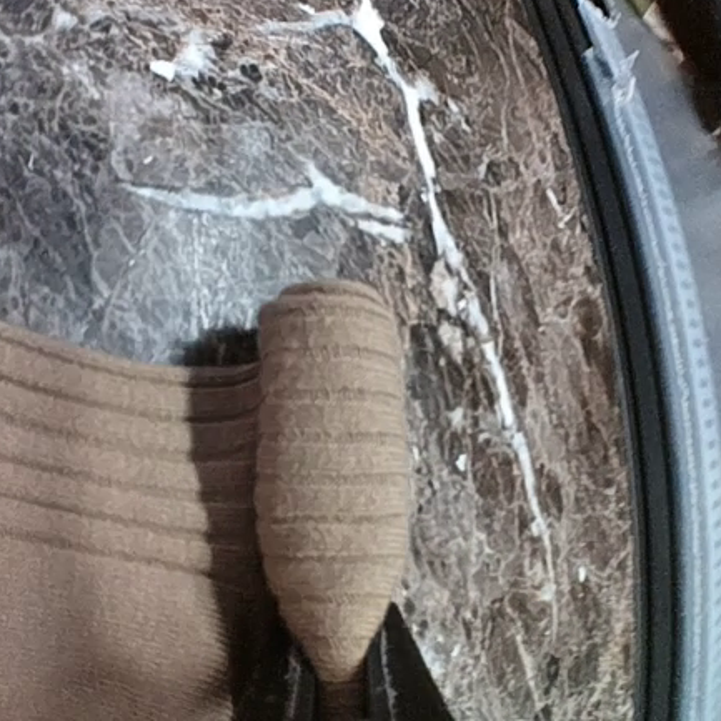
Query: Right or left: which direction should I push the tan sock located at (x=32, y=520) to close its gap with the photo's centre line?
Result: right
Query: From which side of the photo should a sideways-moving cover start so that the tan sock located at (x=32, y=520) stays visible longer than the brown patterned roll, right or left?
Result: right
